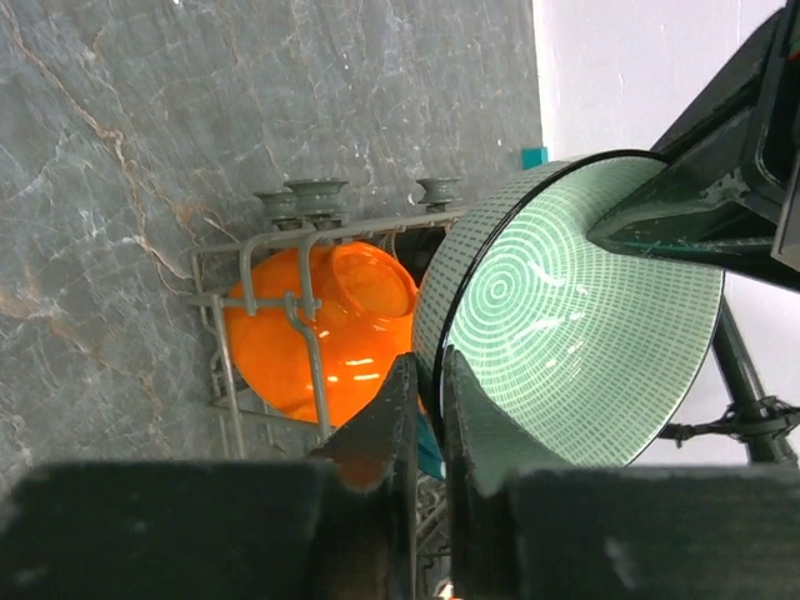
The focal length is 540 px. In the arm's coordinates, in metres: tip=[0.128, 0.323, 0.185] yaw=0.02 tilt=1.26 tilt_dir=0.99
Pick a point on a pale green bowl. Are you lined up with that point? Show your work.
Pale green bowl: pixel (575, 321)
Going straight down, the gripper lands at: (90, 343)
Error right in the picture ~ 0.070 m
Error up in the picture ~ 0.011 m
Picture right, in the arm's axes = (cos(yaw), sin(yaw)) = (cos(0.02), sin(0.02)) = (1.000, 0.020)
Picture up, in the arm's axes = (-sin(yaw), cos(yaw)) = (-0.020, 1.000)
Move = error right * picture right + error up * picture up = 0.070 * (1.000, 0.020) + 0.011 * (-0.020, 1.000) = (0.070, 0.012) m
New position = tip + move = (0.128, 0.323) + (0.070, 0.012) = (0.198, 0.335) m
Distance to move = sqrt(0.070**2 + 0.012**2) = 0.071 m
Lined up (within 0.02 m)? 0.071 >= 0.02, so no
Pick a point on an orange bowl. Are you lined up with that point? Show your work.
Orange bowl: pixel (365, 290)
Going straight down, the gripper lands at: (90, 343)
Error right in the picture ~ 0.089 m
Error up in the picture ~ 0.025 m
Picture right, in the arm's axes = (cos(yaw), sin(yaw)) = (cos(0.02), sin(0.02)) = (1.000, 0.020)
Picture up, in the arm's axes = (-sin(yaw), cos(yaw)) = (-0.020, 1.000)
Move = error right * picture right + error up * picture up = 0.089 * (1.000, 0.020) + 0.025 * (-0.020, 1.000) = (0.088, 0.027) m
New position = tip + move = (0.128, 0.323) + (0.088, 0.027) = (0.216, 0.350) m
Distance to move = sqrt(0.088**2 + 0.027**2) = 0.092 m
Lined up (within 0.02 m)? 0.092 >= 0.02, so no
